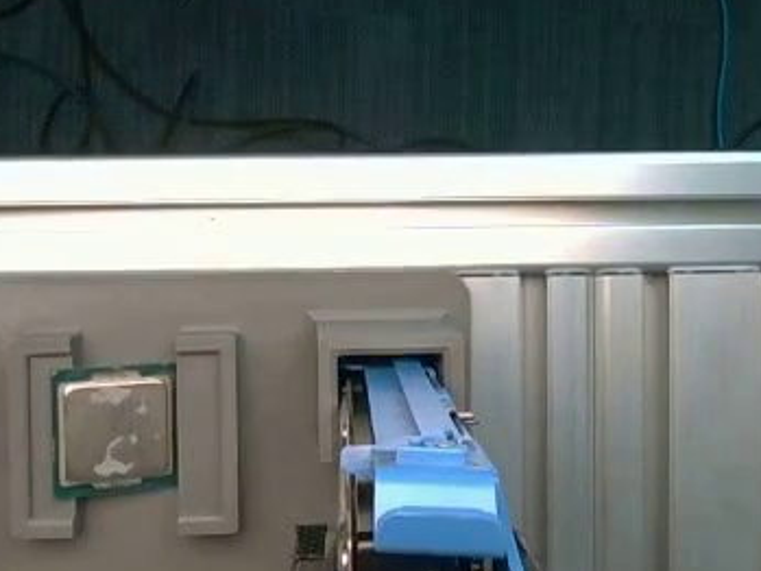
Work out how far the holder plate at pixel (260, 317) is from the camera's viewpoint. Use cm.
26.0 centimetres from the camera.

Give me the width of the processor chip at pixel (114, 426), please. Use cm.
3.4 centimetres or so.

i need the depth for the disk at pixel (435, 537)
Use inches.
Roughly 4.5 inches from the viewpoint.

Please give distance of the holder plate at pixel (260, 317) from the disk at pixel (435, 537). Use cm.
Roughly 15.2 centimetres in a straight line.

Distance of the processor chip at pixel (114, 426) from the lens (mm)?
About 251 millimetres.

